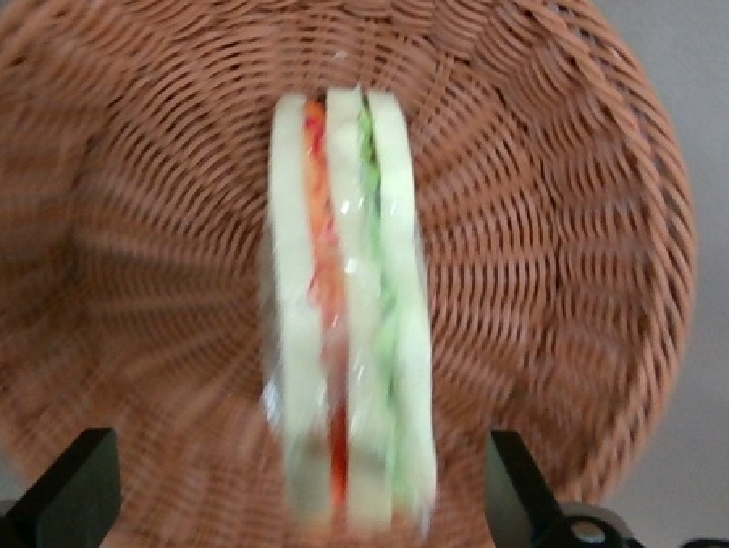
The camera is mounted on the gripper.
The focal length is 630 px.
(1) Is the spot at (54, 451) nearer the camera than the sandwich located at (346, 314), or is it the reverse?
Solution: the sandwich located at (346, 314)
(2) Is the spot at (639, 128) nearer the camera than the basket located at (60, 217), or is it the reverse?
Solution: the spot at (639, 128)
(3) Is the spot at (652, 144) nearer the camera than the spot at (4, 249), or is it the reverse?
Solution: the spot at (652, 144)
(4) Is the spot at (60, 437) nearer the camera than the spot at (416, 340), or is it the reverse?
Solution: the spot at (416, 340)
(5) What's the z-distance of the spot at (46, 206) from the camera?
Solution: roughly 10.7 inches
